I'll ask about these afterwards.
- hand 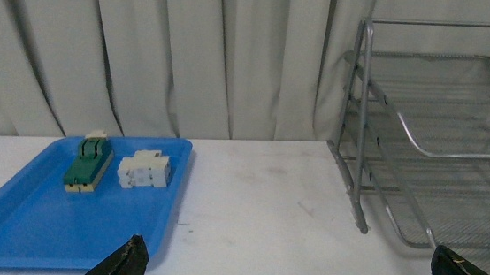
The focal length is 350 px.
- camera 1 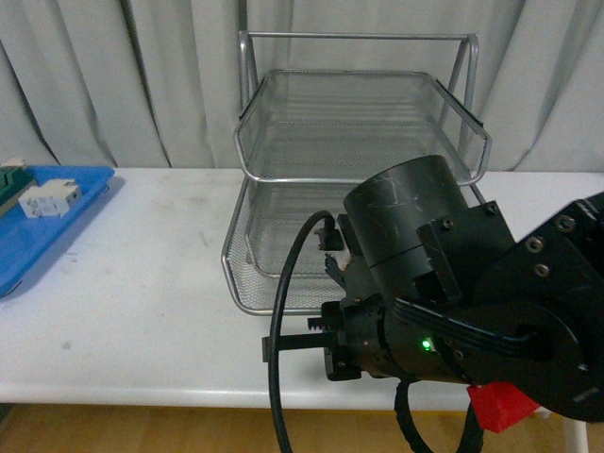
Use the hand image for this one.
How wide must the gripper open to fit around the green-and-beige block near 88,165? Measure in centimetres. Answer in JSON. {"estimate_cm": 5}
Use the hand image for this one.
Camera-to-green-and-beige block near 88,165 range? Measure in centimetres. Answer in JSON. {"estimate_cm": 59}
